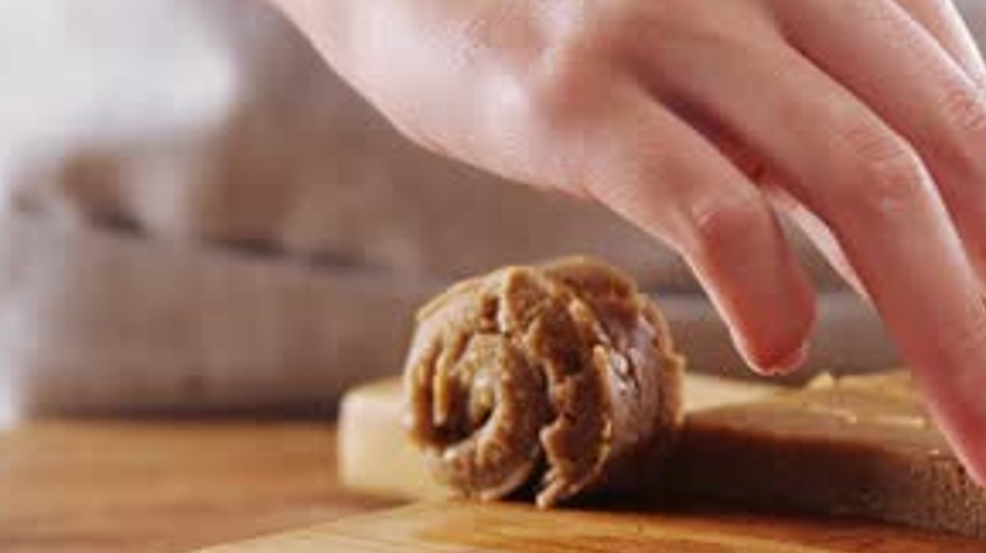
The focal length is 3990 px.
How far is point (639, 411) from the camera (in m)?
0.875
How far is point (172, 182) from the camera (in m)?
1.131
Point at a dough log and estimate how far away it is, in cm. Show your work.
Location: (544, 384)
Endpoints: (407, 387), (680, 377)
Apparent size = sqrt((680 - 407)**2 + (387 - 377)**2) = 273 px
Actual size ~ 6.0 cm
Depth = focal length * actual size / apparent size = 3990 * 6.0 / 273 = 87.7 cm
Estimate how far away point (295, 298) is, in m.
1.134
